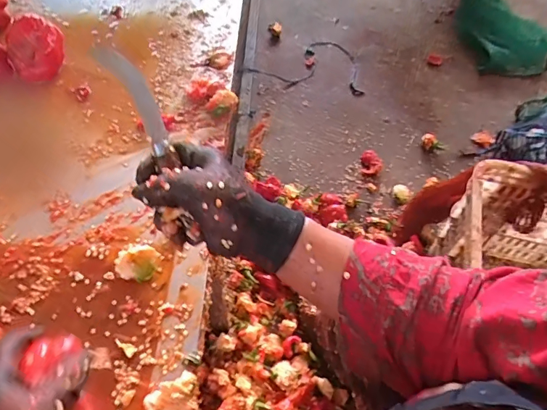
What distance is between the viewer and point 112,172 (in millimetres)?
572

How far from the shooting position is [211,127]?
24.38 inches

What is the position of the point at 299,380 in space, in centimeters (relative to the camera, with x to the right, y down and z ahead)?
(4.7, 31.5, 76.3)

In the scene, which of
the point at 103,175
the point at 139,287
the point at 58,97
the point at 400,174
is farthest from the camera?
the point at 400,174

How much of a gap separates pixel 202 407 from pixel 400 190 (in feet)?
2.166

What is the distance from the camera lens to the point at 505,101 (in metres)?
1.174

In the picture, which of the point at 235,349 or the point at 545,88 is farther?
the point at 545,88

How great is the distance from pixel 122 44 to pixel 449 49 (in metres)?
0.972

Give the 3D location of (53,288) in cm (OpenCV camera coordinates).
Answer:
(-24.4, 9.3, 47.4)

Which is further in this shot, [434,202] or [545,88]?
[545,88]

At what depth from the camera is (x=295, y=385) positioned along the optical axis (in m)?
0.743

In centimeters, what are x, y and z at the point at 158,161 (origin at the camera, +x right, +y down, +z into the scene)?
(-9.7, -3.7, 36.1)

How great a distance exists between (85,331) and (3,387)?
0.515ft

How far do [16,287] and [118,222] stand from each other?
0.422 feet

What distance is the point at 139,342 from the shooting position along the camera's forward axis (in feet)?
1.456

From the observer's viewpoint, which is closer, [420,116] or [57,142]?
[57,142]

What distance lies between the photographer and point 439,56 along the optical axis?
1.281m

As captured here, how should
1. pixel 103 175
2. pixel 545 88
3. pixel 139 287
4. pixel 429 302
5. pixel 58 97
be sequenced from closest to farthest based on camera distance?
pixel 429 302
pixel 139 287
pixel 103 175
pixel 58 97
pixel 545 88

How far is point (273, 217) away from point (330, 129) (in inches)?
32.38

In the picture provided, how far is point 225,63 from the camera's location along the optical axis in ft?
2.264

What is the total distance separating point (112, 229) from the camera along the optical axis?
0.520 metres

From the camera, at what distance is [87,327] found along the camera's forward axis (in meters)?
0.453

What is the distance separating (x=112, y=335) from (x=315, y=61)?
1.028 meters
